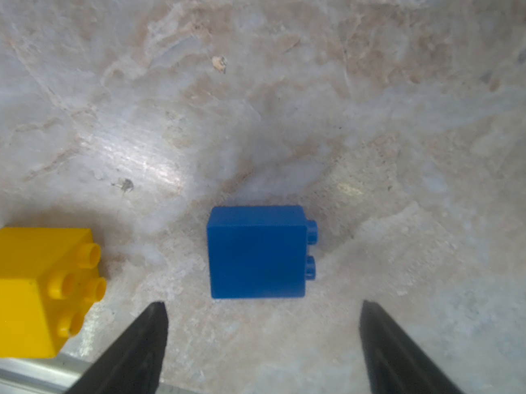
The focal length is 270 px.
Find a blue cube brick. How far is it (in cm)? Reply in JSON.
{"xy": [261, 262], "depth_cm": 10.5}
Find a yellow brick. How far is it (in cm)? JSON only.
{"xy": [12, 296], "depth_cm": 9.0}
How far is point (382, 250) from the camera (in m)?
0.123
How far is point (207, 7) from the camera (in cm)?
9.5
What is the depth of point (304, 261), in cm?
10.6
